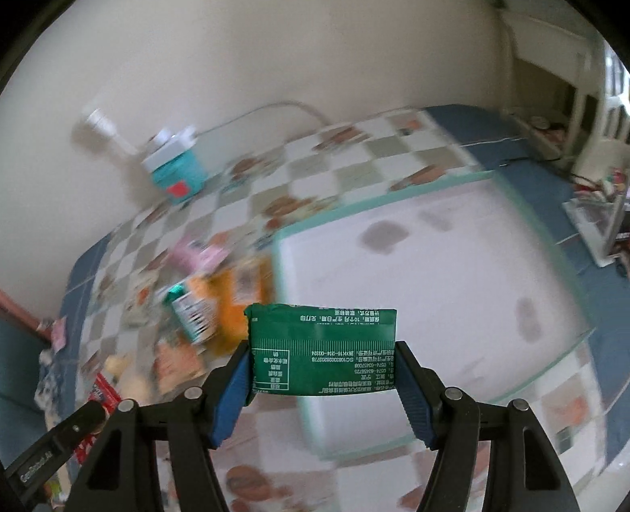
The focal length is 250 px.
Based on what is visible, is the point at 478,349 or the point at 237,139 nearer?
the point at 478,349

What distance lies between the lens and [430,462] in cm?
12.9

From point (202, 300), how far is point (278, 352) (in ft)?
0.534

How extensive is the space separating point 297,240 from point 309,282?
0.184 ft

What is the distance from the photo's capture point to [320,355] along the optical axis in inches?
4.02

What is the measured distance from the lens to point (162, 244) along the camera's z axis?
15.21 inches

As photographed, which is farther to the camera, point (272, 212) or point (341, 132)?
point (341, 132)

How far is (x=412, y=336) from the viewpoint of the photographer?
0.645ft

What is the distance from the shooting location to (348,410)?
175 mm

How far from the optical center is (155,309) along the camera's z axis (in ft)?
0.992

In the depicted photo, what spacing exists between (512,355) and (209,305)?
298mm

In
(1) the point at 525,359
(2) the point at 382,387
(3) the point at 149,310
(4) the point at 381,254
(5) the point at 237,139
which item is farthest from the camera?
(5) the point at 237,139

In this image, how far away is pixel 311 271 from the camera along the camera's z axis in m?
0.262

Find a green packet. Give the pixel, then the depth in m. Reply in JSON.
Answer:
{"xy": [322, 349], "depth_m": 0.103}

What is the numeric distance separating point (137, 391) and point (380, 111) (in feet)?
2.029

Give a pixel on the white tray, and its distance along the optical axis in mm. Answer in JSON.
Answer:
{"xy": [436, 285], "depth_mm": 217}

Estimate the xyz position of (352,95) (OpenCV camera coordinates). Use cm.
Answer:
(7.0, -31.9, 41.1)

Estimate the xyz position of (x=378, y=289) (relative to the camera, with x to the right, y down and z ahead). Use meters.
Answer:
(0.061, 0.032, 0.231)

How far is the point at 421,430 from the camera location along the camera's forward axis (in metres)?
0.063
